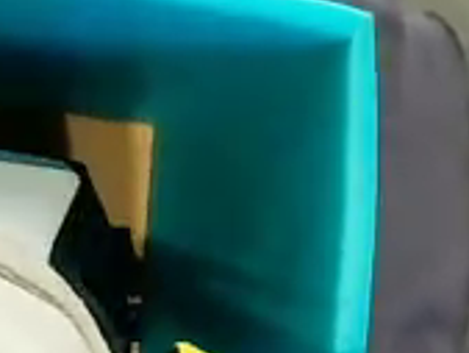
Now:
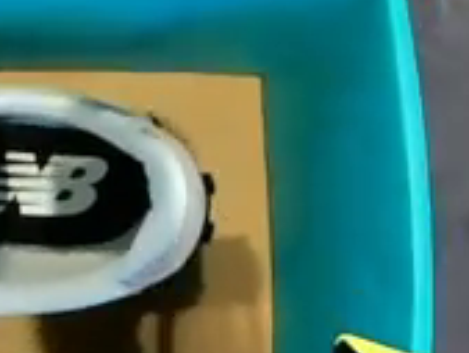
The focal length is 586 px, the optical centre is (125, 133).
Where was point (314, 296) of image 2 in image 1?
out of view
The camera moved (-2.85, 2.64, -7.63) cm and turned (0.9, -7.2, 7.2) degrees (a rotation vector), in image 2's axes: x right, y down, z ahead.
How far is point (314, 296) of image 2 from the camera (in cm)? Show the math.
Match in image 1: out of view, so can't triangulate
Depth: about 26.1 cm
